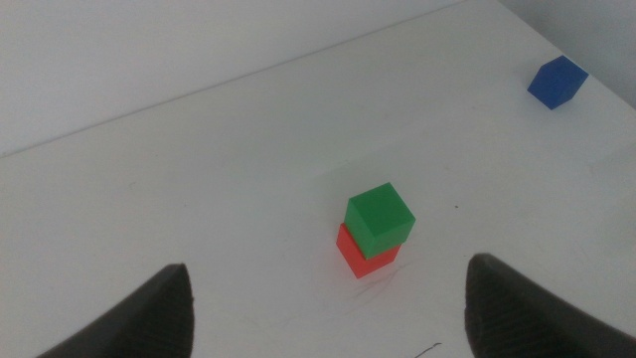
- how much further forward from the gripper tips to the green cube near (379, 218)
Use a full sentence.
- The green cube near (379, 218) lies ahead of the gripper tips, along the gripper axis, by 292 millimeters.
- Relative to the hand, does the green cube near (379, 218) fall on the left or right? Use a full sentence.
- The side of the gripper that the green cube near (379, 218) is on is the right.
